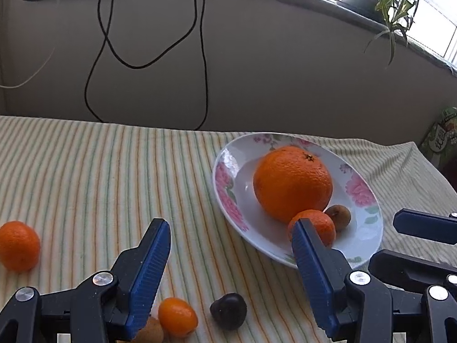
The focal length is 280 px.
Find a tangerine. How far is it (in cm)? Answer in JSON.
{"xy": [291, 181], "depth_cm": 22.4}
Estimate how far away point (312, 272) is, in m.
0.085
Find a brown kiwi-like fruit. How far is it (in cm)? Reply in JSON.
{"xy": [339, 214], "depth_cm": 25.0}
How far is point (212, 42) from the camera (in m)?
0.471
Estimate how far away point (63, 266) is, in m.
0.167
